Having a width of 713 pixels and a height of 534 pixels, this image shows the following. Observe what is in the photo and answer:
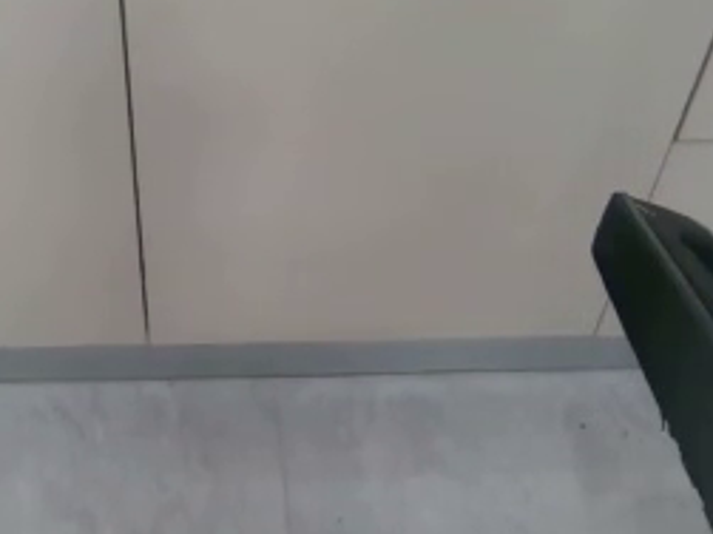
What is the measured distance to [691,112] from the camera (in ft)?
2.468

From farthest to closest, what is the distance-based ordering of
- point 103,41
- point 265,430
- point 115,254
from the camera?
point 265,430, point 115,254, point 103,41

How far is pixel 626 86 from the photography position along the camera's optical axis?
0.726m

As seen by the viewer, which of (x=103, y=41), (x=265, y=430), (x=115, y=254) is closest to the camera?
(x=103, y=41)

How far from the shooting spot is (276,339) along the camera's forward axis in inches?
34.41

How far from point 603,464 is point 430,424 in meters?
0.168

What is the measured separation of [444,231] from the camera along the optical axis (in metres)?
0.804

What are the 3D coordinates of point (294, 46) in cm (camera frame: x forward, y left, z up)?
(64.9, 4.6, 15.5)

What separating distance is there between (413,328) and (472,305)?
0.193 ft

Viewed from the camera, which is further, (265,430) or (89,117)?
(265,430)

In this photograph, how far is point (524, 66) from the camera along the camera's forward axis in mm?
695

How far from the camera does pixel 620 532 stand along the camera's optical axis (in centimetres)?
89.9

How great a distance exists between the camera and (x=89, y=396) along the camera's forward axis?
934mm

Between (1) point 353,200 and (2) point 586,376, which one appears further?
(2) point 586,376

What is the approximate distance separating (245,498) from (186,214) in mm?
300

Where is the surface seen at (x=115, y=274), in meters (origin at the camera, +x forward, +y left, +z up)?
(0.777, 0.210, -0.005)

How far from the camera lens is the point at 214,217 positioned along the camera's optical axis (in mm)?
750

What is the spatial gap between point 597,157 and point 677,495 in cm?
36.4

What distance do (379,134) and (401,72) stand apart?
5.7 centimetres

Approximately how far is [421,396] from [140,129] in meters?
0.452

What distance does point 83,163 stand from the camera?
686 millimetres

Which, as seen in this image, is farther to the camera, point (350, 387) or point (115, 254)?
point (350, 387)

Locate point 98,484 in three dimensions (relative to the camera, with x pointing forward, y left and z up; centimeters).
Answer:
(86.7, 25.2, -21.1)
